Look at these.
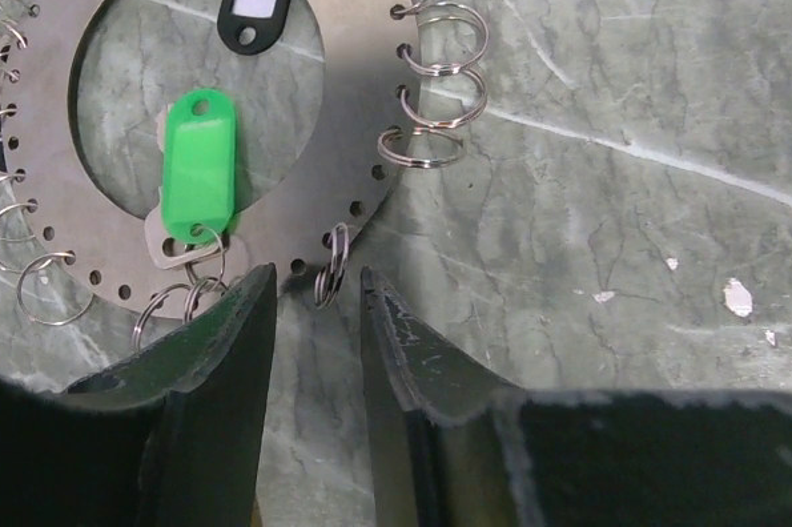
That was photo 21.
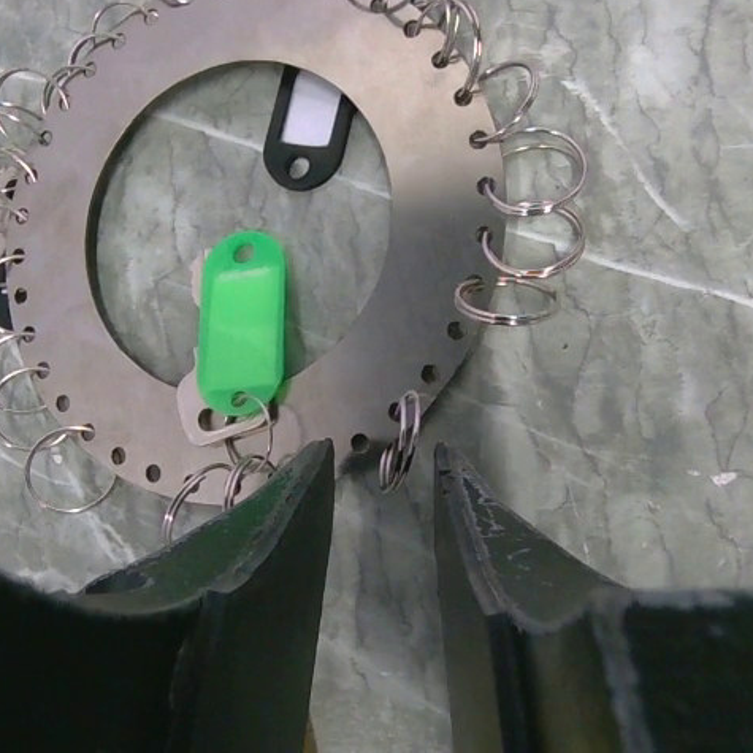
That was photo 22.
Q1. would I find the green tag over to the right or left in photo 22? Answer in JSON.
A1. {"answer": "left"}

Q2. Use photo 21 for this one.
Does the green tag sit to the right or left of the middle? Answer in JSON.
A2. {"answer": "left"}

